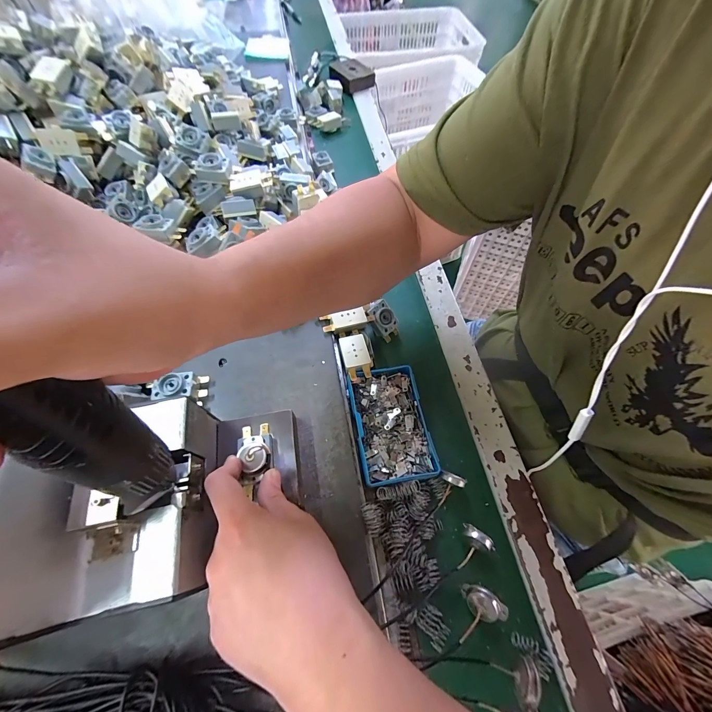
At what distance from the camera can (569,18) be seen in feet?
0.57

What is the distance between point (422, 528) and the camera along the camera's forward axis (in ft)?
0.93

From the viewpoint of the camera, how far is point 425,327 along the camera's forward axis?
1.348 ft

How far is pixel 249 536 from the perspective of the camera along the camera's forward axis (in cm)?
18.7

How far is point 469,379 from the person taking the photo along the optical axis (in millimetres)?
367

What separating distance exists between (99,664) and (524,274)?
47.1cm

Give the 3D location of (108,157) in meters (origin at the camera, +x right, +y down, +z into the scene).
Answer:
(-0.323, -0.259, 0.422)

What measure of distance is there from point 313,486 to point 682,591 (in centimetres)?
82.5

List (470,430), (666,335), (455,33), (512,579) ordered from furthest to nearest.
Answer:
(455,33)
(470,430)
(512,579)
(666,335)

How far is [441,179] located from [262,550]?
271 millimetres

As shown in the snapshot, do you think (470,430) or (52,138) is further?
(52,138)

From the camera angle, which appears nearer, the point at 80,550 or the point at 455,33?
the point at 80,550

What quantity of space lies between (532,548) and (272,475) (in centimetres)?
23.9

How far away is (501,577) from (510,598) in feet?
0.06

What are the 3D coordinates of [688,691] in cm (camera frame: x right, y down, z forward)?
(46.1, 46.5, 44.4)

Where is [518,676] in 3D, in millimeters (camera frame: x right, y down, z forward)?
(112, 221, 221)

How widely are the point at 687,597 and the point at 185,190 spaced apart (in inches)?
43.11

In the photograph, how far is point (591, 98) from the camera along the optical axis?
0.18m

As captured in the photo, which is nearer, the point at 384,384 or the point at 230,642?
the point at 230,642

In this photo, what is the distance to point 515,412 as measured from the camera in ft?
1.14

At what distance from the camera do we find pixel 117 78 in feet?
1.43

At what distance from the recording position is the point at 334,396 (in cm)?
32.7

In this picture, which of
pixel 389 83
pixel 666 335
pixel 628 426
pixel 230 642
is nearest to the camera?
pixel 230 642
